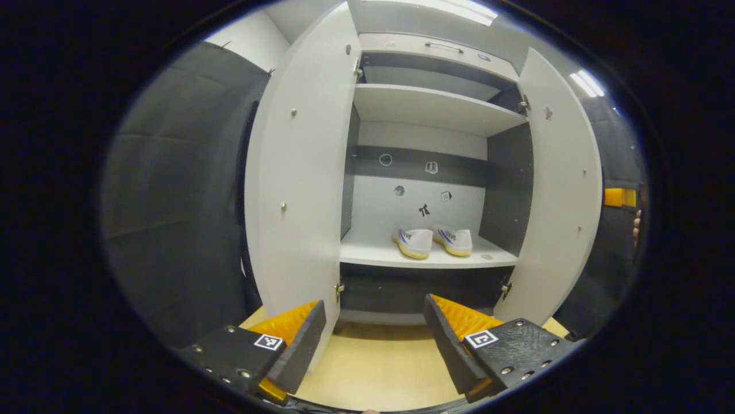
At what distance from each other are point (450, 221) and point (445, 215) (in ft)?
0.105

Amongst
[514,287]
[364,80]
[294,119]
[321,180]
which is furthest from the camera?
[364,80]

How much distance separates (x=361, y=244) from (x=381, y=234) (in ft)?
0.456

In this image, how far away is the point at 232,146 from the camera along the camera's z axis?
0.769 metres

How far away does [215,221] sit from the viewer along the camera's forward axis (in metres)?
0.703

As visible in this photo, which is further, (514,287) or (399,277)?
(399,277)

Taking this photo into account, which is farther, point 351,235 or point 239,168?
point 239,168

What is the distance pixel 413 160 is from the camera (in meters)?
0.648

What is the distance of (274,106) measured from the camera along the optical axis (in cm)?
11.6

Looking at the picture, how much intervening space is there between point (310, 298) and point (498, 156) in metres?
0.749

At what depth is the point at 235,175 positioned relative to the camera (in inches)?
32.86

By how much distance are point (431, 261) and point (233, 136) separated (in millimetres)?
1151

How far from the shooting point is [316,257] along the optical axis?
0.269 m

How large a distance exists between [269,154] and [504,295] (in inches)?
26.77

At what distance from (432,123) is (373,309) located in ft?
2.480

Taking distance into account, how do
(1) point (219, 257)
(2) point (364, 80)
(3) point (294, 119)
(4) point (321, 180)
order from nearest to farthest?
(3) point (294, 119) → (4) point (321, 180) → (2) point (364, 80) → (1) point (219, 257)

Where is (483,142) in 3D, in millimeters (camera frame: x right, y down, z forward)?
(473, -309, 600)

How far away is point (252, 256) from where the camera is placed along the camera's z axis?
13.1cm

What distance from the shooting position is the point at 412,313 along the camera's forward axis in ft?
1.607

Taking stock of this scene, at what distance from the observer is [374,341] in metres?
0.466

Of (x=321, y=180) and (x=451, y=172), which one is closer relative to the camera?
(x=321, y=180)

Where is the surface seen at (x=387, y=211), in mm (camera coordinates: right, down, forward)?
(75, 9, 691)

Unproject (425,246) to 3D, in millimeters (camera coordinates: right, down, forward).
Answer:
(140, 102, 421)
